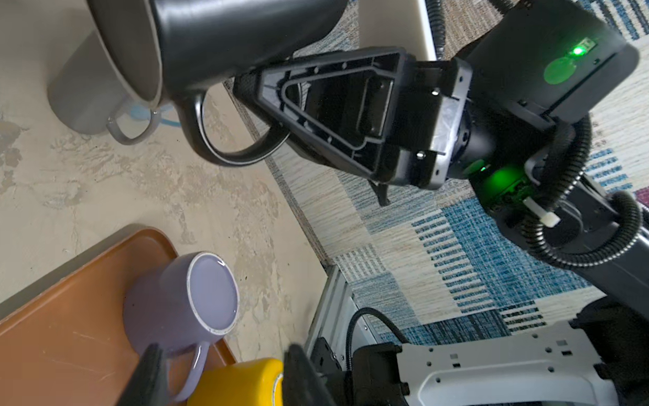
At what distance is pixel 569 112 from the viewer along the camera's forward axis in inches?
10.24

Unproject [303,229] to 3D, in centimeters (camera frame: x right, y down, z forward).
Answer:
(-5.4, 5.3, 81.3)

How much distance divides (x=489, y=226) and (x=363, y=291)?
284mm

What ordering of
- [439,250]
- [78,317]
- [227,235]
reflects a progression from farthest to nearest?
[439,250] > [227,235] > [78,317]

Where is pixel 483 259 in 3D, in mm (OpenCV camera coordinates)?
(283, 94, 772)

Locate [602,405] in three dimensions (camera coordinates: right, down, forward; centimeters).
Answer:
(25.0, 17.4, 43.0)

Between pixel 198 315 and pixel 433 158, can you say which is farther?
pixel 198 315

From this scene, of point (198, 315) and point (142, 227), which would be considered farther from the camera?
point (142, 227)

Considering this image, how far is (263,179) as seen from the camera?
689mm

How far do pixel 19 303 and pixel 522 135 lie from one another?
400 mm

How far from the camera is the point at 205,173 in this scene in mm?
528

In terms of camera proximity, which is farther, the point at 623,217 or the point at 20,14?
the point at 20,14

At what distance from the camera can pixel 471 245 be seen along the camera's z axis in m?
0.765

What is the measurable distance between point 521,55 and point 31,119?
0.416 m

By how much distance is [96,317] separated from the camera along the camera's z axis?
300mm

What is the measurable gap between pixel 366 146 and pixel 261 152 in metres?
0.059

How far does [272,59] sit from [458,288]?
740 mm

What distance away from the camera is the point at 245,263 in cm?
54.2

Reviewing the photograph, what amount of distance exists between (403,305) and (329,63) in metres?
0.741

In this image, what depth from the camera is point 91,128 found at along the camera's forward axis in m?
0.347

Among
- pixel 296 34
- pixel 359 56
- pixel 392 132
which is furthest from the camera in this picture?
pixel 392 132

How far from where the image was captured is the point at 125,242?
346mm

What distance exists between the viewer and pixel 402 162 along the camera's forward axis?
197 mm
